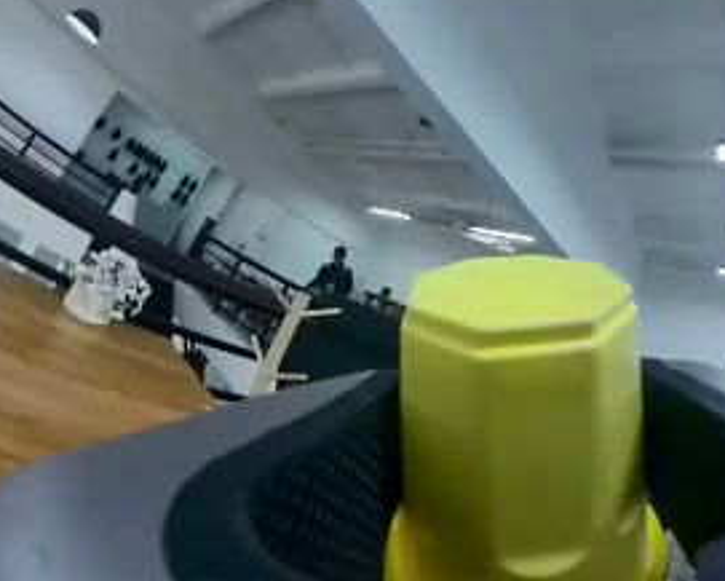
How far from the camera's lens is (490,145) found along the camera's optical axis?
2214 mm

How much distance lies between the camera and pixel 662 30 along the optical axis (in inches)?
77.07

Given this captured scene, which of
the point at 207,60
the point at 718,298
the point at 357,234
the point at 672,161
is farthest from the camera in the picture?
the point at 357,234

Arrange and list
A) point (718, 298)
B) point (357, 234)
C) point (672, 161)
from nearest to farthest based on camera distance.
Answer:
1. point (672, 161)
2. point (718, 298)
3. point (357, 234)

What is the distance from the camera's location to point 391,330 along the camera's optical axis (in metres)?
1.57

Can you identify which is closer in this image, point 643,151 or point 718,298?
point 643,151

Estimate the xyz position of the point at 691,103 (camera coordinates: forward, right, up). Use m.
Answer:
(2.435, 2.810, 1.510)

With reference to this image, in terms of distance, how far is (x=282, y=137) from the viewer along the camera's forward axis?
7.36m

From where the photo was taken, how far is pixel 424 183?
6745 millimetres

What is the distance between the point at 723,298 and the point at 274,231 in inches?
298.59

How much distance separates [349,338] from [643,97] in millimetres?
3307

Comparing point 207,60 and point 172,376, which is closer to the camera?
point 172,376

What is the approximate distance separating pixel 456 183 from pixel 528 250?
163.2cm

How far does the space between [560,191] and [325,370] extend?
2.47 m

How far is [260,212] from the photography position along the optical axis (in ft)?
24.48

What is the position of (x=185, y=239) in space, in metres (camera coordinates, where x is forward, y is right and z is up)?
(7.565, -3.196, 0.782)

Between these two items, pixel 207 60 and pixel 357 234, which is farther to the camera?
pixel 357 234

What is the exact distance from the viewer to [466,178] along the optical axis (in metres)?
5.73

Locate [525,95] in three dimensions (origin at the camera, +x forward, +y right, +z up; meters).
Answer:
(2.291, 1.035, 1.273)

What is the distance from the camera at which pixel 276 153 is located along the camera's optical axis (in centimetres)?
739.5

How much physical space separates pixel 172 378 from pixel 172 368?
0.09 meters

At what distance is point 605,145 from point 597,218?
30.81 inches

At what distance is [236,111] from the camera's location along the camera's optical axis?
6760mm
